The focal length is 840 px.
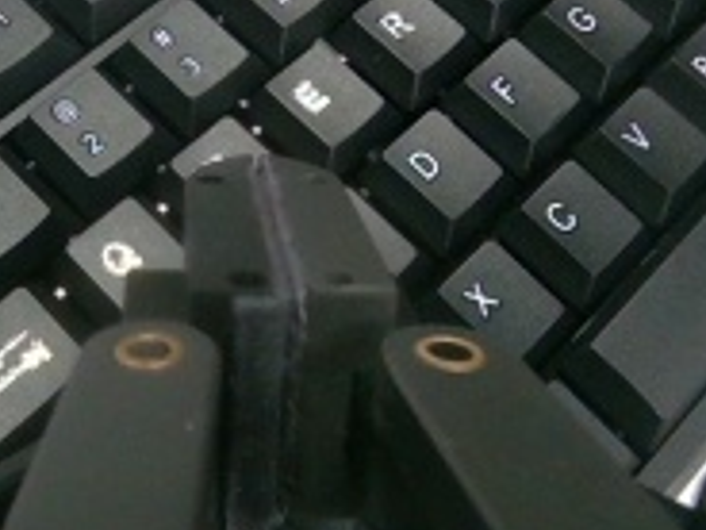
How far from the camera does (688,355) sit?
124mm

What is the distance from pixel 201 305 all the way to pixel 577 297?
62 millimetres

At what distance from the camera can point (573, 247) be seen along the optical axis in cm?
12.4

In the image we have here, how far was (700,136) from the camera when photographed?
0.449ft

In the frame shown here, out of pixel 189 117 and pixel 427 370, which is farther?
pixel 189 117

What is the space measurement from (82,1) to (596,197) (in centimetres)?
8.0

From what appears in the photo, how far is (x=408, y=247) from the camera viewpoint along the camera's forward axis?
11.8 centimetres

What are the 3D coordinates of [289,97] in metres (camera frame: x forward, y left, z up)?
(0.122, 0.009, 0.024)

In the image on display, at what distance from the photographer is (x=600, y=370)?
12.0cm

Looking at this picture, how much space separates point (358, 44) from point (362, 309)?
61mm

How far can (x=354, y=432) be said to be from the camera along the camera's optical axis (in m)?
0.086

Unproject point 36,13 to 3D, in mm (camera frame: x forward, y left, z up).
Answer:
(118, 46, 37)

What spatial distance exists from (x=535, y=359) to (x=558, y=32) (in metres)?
0.052

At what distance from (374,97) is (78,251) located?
0.160 feet

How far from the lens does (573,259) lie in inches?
4.87

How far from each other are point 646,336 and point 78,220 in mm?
80

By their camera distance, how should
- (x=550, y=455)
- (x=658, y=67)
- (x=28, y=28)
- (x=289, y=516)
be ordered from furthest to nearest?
1. (x=658, y=67)
2. (x=28, y=28)
3. (x=289, y=516)
4. (x=550, y=455)

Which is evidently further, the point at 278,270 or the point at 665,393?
the point at 665,393

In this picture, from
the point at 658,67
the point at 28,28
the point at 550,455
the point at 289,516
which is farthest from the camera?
the point at 658,67

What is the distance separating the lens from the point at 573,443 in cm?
7.1

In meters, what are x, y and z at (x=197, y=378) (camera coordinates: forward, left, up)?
(0.072, 0.014, -0.010)

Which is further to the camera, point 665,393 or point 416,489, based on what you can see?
point 665,393

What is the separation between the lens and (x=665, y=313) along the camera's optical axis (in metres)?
0.125
